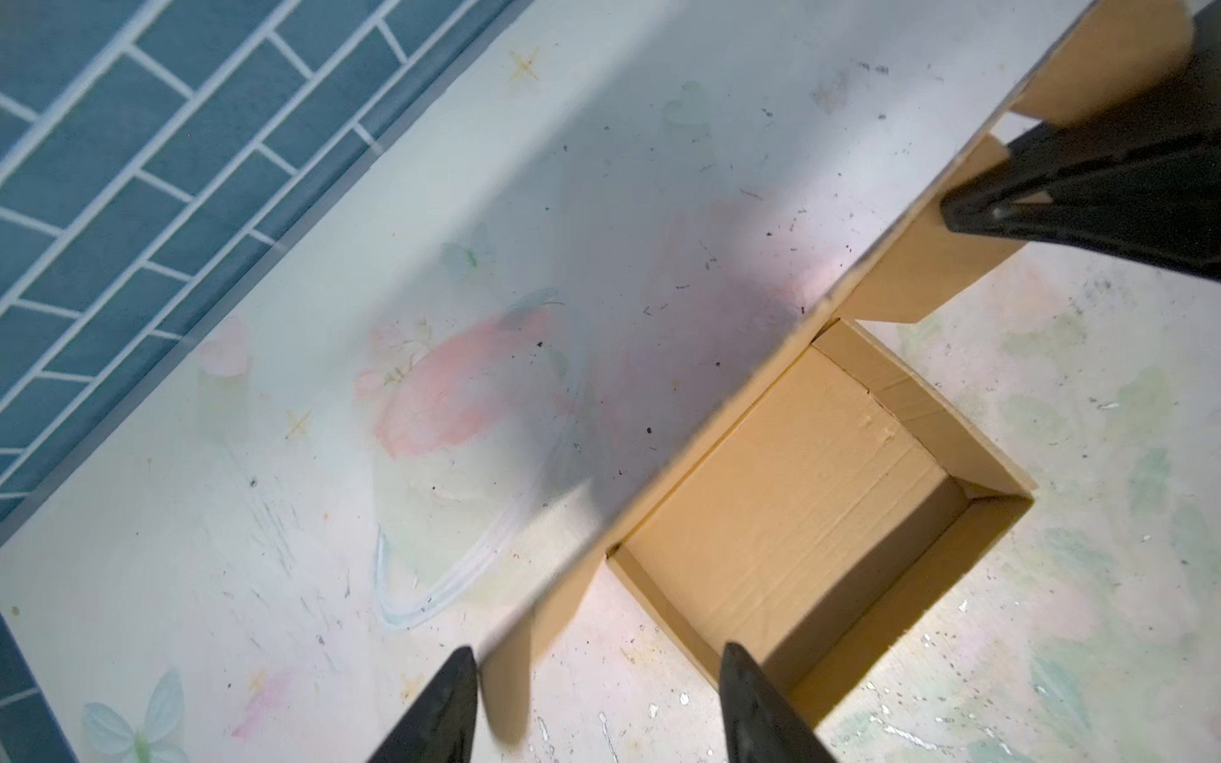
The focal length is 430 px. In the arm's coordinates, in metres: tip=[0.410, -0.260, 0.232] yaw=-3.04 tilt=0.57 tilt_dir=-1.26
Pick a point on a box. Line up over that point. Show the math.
Box: at (837, 496)
Spot straight below the gripper: (628, 519)
Offset right in the picture ≈ 0.142 m
Offset up in the picture ≈ 0.017 m
Picture right, in the arm's axes = (cos(yaw), sin(yaw)) = (cos(-3.04), sin(-3.04)) = (-0.995, -0.101)
Picture up, in the arm's axes = (-sin(yaw), cos(yaw)) = (0.101, -0.995)
Move = offset right × picture right + offset up × picture up = 0.142 × (-0.995, -0.101) + 0.017 × (0.101, -0.995) = (-0.140, -0.031) m
New position = tip + move = (0.410, -0.260) + (-0.140, -0.031) = (0.270, -0.291) m
Distance to move = √((-0.140)² + (-0.031)²) = 0.143 m
Lined up before moving (within 0.02 m)? 0.143 ≥ 0.02, so no
